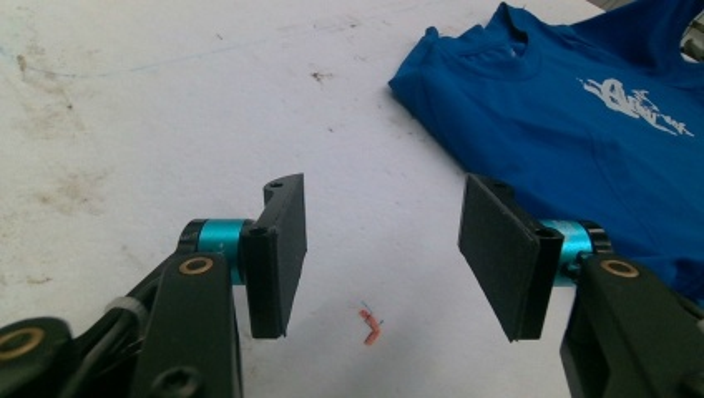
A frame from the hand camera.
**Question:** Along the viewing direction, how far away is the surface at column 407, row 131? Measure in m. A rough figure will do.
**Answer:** approx. 0.19 meters

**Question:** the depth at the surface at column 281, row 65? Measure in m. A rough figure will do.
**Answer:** approx. 0.19 meters

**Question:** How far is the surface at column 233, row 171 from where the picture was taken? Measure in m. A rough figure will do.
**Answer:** approx. 0.14 meters

